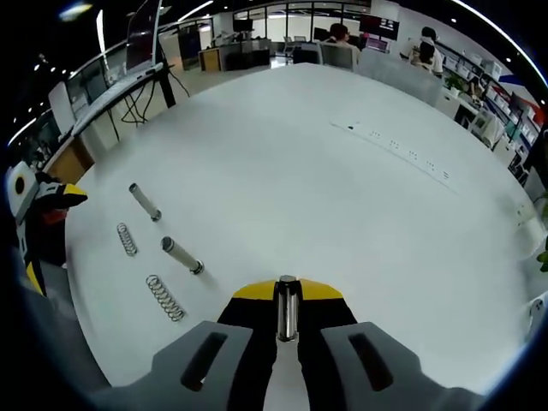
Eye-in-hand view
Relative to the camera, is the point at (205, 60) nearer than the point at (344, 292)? No
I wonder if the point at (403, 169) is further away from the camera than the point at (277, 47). No
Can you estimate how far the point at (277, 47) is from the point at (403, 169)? 580.0 cm
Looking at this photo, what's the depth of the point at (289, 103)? 38.3 cm
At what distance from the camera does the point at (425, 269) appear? 14.7 cm
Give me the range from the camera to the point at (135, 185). 15.0 cm
